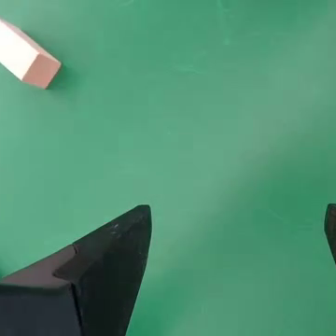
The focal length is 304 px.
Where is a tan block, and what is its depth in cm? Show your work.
Location: (19, 53)
Opposite edges: (6, 67), (30, 38)
Size in the image = sqrt((30 - 6)^2 + (67 - 38)^2) = 38 px
Physical size ≈ 3.3 cm
Distance = focal length * physical size / size in the image = 304 * 3.3 / 38 = 26.4 cm
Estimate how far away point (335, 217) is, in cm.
10.0
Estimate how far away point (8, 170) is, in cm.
28.9
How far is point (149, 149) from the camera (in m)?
0.259
